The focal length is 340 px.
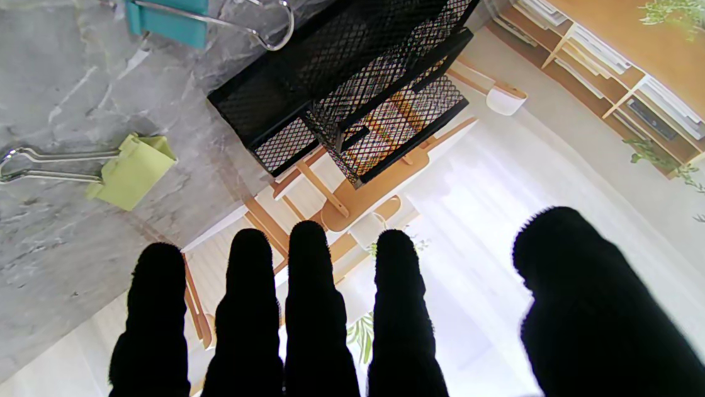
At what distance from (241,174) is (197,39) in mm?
259

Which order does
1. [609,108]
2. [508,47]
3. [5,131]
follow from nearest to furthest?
[5,131] → [609,108] → [508,47]

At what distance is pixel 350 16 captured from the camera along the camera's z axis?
0.708 ft

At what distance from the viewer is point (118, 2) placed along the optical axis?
117 millimetres

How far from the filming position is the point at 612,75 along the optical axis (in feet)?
1.740

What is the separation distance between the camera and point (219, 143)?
27.5 centimetres

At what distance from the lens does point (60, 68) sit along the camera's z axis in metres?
0.122

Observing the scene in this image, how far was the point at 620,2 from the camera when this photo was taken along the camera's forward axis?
579mm

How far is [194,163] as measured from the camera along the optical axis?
27.3 cm

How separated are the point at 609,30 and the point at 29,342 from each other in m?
0.910

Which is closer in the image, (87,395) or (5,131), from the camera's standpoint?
(5,131)

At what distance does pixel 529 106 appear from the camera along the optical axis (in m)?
0.520

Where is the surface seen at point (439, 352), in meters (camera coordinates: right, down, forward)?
(0.106, 0.188, 0.426)

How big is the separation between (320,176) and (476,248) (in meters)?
0.235

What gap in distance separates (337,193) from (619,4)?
1.800ft

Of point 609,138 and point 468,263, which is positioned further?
point 609,138

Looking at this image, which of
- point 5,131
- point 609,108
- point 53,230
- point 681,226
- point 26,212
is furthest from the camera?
point 609,108

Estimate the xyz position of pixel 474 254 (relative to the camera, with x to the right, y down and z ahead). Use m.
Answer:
(0.157, 0.073, 0.457)

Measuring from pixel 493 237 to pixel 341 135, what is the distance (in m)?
0.325

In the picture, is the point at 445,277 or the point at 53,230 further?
the point at 445,277

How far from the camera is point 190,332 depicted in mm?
468

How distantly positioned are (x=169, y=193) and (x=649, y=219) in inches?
22.53

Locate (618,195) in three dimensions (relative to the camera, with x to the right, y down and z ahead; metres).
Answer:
(0.350, -0.004, 0.477)
